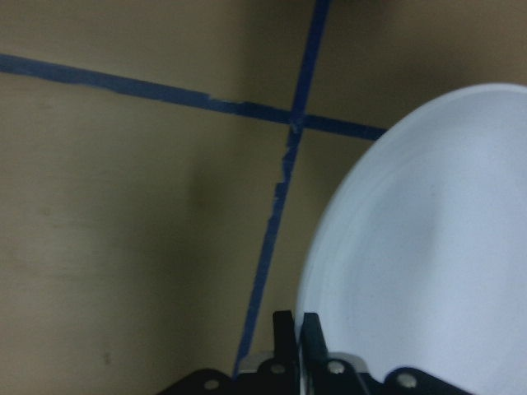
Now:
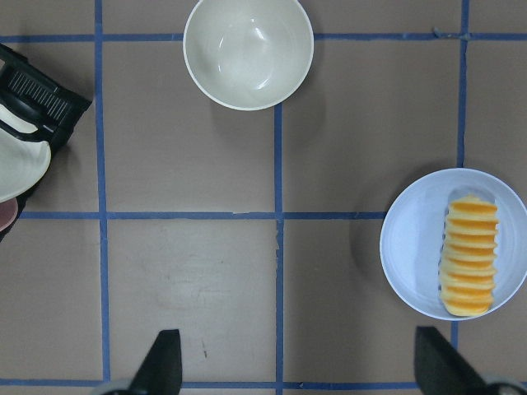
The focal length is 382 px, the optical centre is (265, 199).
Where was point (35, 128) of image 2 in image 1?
out of view
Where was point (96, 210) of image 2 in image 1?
out of view
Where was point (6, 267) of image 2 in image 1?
out of view
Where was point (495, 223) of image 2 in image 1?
out of view
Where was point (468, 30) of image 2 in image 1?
out of view
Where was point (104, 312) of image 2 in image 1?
out of view
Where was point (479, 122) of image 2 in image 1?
out of view
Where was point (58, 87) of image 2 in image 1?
out of view
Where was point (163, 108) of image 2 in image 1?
out of view
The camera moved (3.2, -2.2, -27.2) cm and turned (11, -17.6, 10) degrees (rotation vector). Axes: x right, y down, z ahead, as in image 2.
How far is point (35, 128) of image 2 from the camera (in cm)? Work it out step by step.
Match in image 1: out of view, so can't triangulate
Estimated depth ≈ 47.8 cm
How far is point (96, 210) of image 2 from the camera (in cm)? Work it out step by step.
Match in image 1: out of view, so can't triangulate
Estimated depth ≈ 51.7 cm
